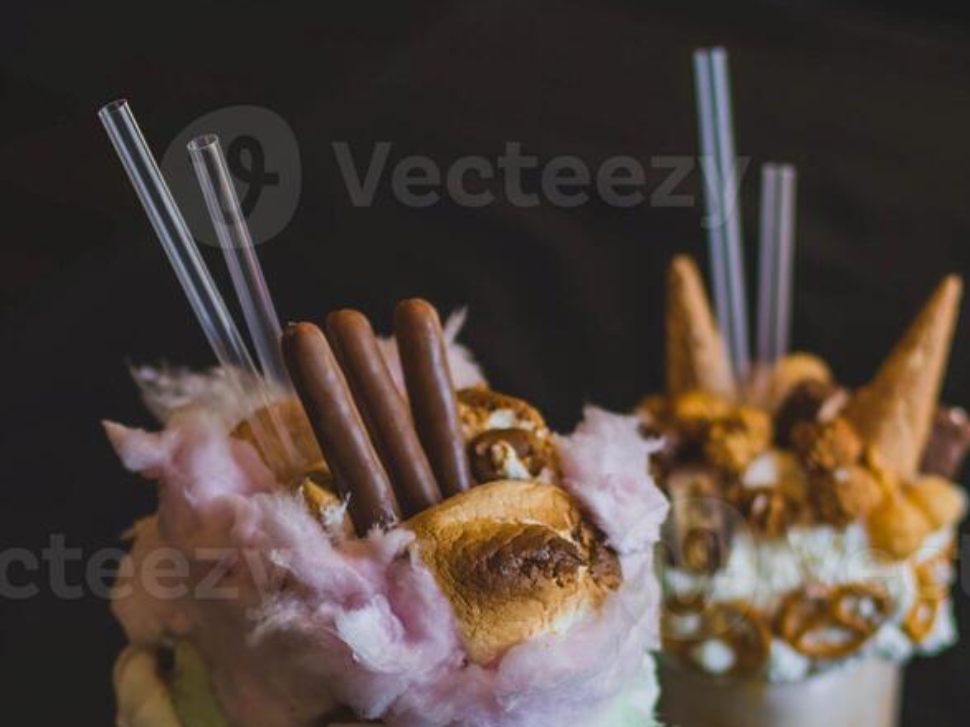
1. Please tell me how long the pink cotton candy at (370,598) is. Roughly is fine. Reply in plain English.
Best guess, 0.14 m.
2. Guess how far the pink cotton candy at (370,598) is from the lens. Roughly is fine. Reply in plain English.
Somewhere near 0.82 m.
